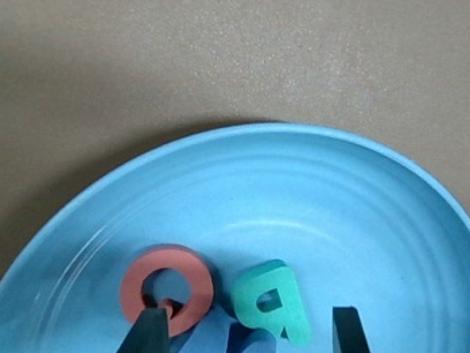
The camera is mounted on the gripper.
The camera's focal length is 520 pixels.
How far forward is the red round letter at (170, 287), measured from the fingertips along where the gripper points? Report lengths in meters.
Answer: 0.024 m
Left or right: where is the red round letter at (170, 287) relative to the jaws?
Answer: left
